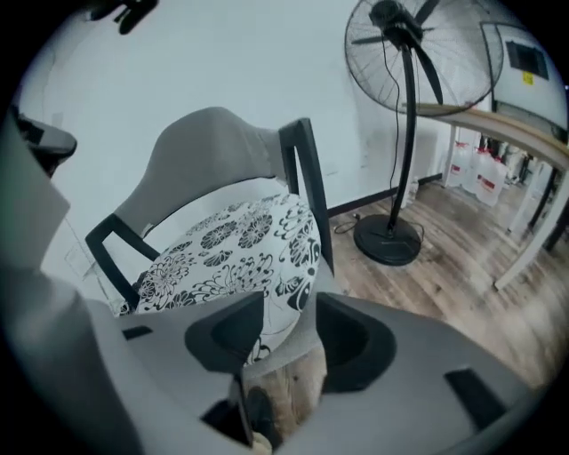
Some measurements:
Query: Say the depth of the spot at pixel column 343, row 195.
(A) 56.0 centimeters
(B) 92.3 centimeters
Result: B
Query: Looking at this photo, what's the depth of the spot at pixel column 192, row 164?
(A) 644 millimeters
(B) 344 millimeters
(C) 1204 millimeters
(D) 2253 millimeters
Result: B
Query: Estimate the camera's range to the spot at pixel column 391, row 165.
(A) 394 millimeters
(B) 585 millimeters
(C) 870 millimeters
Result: C
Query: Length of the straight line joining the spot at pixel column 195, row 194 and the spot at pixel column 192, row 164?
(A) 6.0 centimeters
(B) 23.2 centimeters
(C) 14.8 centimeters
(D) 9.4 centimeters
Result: D
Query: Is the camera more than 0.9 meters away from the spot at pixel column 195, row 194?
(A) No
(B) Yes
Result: A
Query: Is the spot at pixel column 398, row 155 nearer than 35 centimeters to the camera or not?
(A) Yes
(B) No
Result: B
